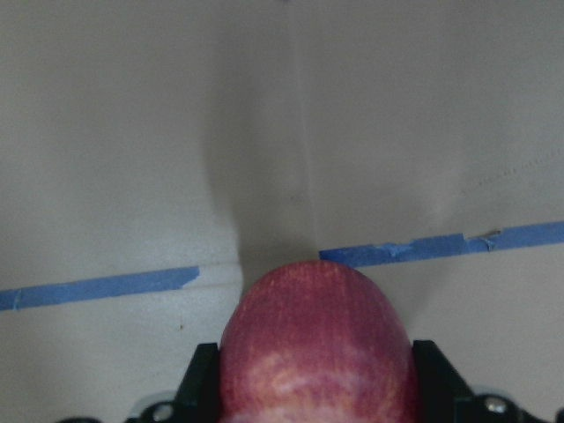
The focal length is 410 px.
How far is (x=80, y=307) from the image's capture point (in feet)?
0.59

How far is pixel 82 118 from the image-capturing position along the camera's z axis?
0.492 feet

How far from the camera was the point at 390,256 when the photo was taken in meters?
0.17

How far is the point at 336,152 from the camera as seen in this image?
0.15m

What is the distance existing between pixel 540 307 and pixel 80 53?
0.684 ft

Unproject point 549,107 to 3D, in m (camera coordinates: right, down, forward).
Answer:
(0.096, -0.037, 0.147)

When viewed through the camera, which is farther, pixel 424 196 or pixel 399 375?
pixel 424 196

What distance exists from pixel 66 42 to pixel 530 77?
0.531 feet

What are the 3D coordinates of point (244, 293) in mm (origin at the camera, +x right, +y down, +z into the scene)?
(-17, 35, 175)

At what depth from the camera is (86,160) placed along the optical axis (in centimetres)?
15.6

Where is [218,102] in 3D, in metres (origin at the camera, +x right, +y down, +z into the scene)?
(-0.024, -0.039, 0.147)

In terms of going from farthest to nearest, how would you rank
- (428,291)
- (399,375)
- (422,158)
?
(428,291) > (422,158) > (399,375)

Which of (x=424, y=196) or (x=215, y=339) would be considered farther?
(x=215, y=339)

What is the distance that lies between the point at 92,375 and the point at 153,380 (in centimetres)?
2.9

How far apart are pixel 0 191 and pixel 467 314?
0.653ft

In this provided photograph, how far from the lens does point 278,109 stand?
14.8 cm

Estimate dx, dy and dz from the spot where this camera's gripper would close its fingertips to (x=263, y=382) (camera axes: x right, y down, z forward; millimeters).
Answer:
(-18, -5, -34)

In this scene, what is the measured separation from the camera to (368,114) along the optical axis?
14.8 centimetres

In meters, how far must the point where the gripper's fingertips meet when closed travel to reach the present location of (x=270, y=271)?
0.04

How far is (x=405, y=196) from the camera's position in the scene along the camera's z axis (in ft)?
0.52

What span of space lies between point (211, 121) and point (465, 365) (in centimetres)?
15.6

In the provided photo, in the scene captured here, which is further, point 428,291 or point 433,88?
point 428,291

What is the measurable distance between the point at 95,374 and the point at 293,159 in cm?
13.8

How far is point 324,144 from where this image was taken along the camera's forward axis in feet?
0.50

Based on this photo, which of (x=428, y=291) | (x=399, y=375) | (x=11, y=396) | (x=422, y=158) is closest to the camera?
(x=399, y=375)

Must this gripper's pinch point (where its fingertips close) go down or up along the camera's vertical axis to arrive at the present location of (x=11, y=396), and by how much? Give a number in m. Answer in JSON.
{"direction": "down", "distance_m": 0.032}

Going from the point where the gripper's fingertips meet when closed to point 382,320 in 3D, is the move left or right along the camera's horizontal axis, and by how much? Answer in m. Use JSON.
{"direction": "right", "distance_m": 0.022}
